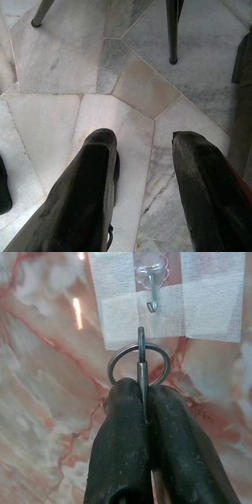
the point at (x=42, y=209) observed depth (centimeters): 6.2
viewer distance to the marble floor at (x=136, y=84) (centimeters): 64.1
the point at (x=73, y=54) depth value (centimeters): 64.1
